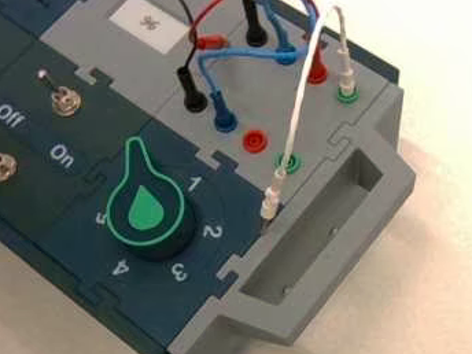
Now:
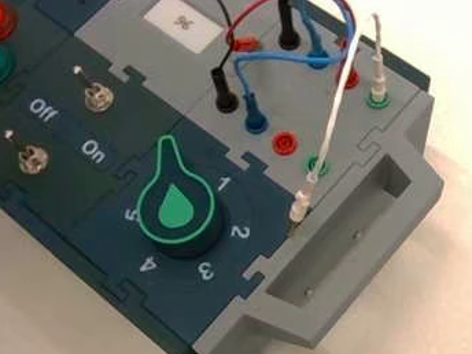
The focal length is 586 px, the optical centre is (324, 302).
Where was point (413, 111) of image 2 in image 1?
[383, 104]
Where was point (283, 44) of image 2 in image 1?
[250, 41]
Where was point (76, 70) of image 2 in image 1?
[41, 74]
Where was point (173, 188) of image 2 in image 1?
[142, 190]
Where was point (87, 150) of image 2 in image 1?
[55, 154]
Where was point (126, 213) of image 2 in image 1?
[97, 217]
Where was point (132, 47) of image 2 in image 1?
[98, 49]
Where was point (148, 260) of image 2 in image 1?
[121, 263]
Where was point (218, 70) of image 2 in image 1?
[184, 69]
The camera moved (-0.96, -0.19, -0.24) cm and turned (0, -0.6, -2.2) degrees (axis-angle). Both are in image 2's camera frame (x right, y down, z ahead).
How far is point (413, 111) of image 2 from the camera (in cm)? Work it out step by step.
Same point in image 1: (383, 104)
Lens distortion: small
Corrected for the turn = (383, 104) rotated by (0, 0.6, 2.2) degrees = (397, 106)
Shift in x = 397 − 413 = -16 px
Pixels from centre = 397 − 324 = 73 px
Depth = (focal length × move right − pixels from centre × move ahead) ÷ shift = (586 × (-0.96) − 73 × (-0.24)) ÷ (-16) = (-562.56 − (-17.52)) ÷ (-16) = -545.04 ÷ (-16) = 34.1 cm
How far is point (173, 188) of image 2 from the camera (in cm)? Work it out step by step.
Same point in image 1: (142, 190)
Lens distortion: small
Corrected for the turn = (142, 190) rotated by (0, 0.6, 2.2) degrees = (153, 184)
Shift in x = 153 − 173 = -20 px
Pixels from centre = 153 − 324 = -171 px
Depth = (focal length × move right − pixels from centre × move ahead) ÷ shift = (586 × (-0.96) − (-171) × (-0.24)) ÷ (-20) = (-562.56 − 41.04) ÷ (-20) = -603.6 ÷ (-20) = 30.2 cm
